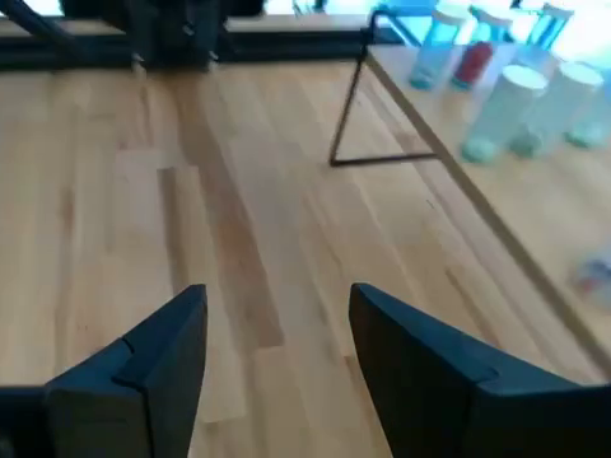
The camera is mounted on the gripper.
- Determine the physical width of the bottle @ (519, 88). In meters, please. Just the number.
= 0.024
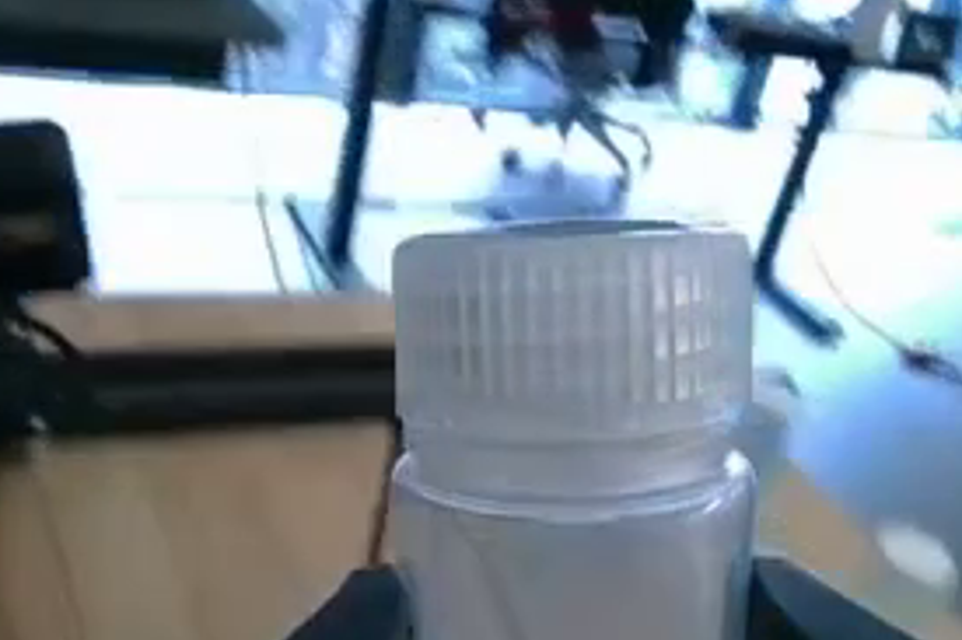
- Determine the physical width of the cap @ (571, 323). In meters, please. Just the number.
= 0.018
